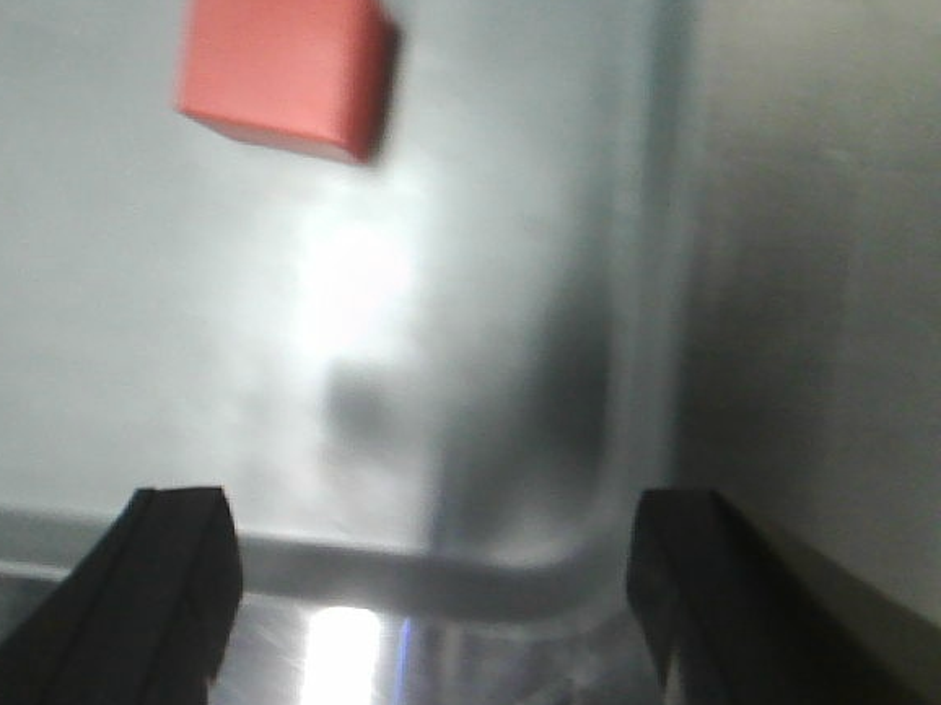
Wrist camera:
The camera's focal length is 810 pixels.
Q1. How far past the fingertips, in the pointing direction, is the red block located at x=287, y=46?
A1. 3.1 inches

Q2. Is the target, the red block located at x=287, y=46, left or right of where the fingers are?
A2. left

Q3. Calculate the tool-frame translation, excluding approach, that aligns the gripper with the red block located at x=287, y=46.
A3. left 1.1 inches, then up 2.6 inches

